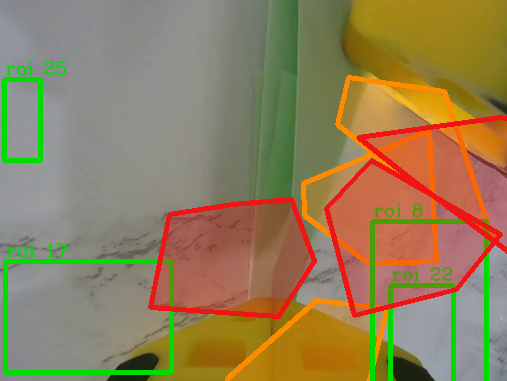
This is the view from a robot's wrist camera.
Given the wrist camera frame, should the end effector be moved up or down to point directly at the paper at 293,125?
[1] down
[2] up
2
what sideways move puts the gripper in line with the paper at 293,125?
right by 0.5 cm
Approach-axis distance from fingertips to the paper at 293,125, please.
2.7 cm
